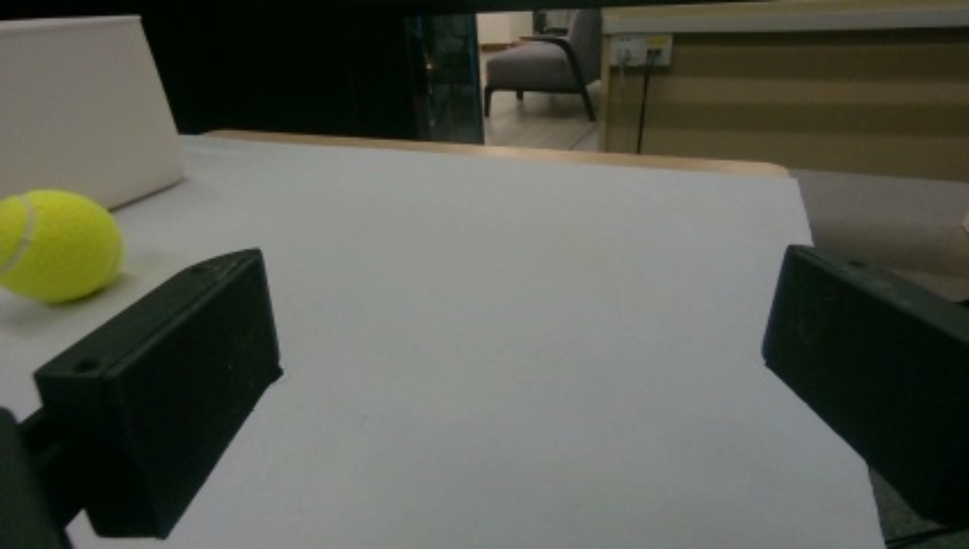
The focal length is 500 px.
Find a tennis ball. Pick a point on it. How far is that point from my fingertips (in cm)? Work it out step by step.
Where the fingertips would meet: at (523, 303), depth ≈ 11.2 cm
Tennis ball: at (62, 243), depth ≈ 27.6 cm
Ahead = object depth − fingertip depth = 27.6 − 11.2 = 16.4 cm
Right of the fingertips ≈ -24.4 cm
Down from the fingertips ≈ -2.4 cm
Total distance = √(ahead² + right² + down²) = √(16.4² + (-24.4)² + (-2.4)²) = 29.5 cm
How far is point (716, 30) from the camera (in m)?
1.28
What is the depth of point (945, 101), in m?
1.14
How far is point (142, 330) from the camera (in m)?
0.06
